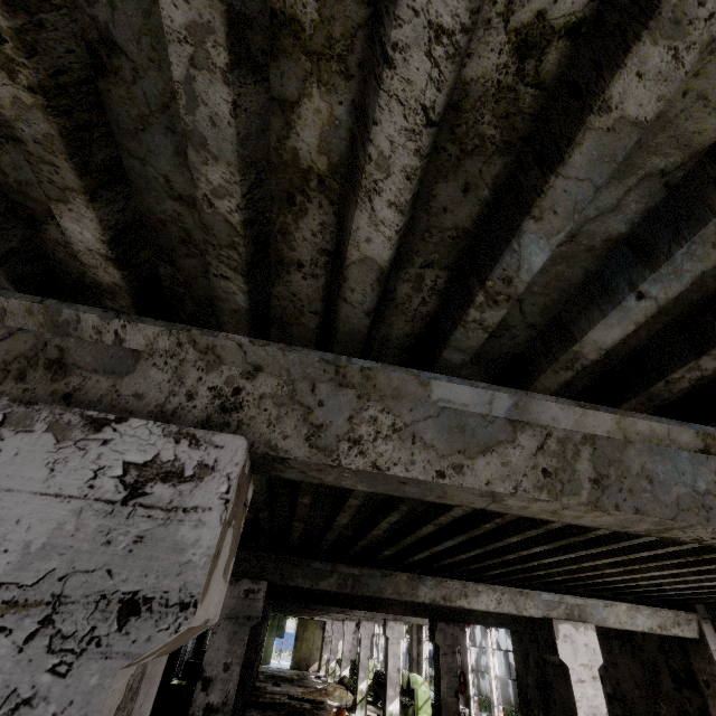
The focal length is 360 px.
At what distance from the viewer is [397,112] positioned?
36.5 inches

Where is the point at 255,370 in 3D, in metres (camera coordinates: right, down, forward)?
(-0.42, 0.05, 1.47)

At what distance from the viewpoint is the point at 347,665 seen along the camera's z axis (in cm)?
2412

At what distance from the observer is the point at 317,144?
117cm

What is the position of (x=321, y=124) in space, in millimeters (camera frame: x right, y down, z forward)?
(-113, -728, 1117)

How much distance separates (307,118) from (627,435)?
1829 mm

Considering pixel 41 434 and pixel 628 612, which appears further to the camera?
pixel 628 612

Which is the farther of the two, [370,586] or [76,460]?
[370,586]

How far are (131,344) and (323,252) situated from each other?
851 mm

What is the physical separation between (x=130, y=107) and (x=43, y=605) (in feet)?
4.75

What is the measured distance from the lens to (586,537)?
402 cm

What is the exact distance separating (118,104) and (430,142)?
984 mm

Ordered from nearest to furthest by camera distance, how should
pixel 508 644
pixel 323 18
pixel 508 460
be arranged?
pixel 323 18, pixel 508 460, pixel 508 644

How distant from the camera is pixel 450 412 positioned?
154 centimetres

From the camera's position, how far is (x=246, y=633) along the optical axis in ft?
18.3

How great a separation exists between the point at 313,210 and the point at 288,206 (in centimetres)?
10

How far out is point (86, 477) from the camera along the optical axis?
3.65ft

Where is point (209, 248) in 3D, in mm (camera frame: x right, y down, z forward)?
(-552, -406, 1334)

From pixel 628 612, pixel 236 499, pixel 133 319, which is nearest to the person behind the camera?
pixel 236 499

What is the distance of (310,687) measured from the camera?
81.3 feet

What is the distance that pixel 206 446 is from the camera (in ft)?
4.05

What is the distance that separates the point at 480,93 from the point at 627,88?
0.35m

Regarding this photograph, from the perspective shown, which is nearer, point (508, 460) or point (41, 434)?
point (41, 434)
